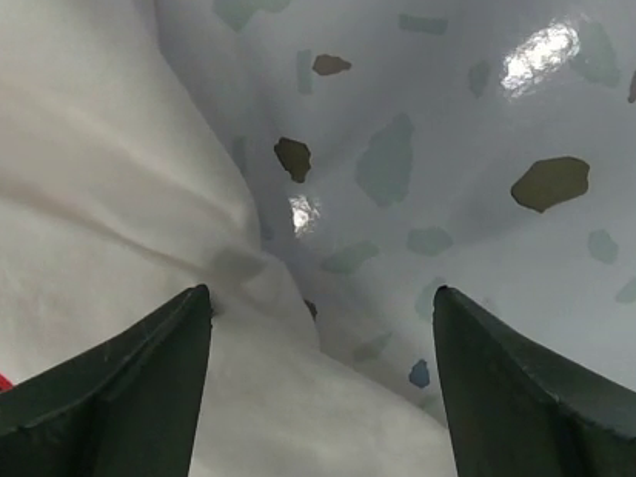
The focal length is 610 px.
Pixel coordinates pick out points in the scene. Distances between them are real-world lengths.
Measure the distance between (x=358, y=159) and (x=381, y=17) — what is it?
0.035 metres

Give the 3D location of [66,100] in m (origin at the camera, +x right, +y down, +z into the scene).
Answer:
(-0.052, -0.028, 0.125)

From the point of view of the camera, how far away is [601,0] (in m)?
0.128

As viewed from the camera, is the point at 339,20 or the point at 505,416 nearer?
the point at 505,416

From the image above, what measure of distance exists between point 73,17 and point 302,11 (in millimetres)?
49

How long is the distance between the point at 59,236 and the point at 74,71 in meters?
0.035

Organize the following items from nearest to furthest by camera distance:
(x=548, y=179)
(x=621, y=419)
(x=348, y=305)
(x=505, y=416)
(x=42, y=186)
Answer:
(x=621, y=419), (x=505, y=416), (x=42, y=186), (x=548, y=179), (x=348, y=305)

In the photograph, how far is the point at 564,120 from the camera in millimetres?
142

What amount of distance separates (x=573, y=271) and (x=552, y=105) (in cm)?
4.8

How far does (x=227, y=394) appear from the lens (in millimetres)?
154

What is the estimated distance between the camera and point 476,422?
10.7 centimetres

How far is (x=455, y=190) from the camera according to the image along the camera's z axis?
154 millimetres

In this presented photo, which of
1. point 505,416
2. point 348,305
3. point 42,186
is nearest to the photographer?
point 505,416

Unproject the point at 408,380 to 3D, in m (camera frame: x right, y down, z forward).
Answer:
(0.028, 0.044, 0.186)

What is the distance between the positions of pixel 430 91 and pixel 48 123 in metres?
0.085

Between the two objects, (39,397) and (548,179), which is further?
(548,179)

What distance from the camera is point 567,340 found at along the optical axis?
173 millimetres

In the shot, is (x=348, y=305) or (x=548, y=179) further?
(x=348, y=305)

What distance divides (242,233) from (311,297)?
0.135 ft

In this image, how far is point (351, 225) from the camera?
0.530ft

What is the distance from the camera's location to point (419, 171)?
0.499 ft

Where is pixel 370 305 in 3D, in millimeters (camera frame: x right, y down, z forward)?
(15, 19, 174)

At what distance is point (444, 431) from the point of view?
0.180 metres
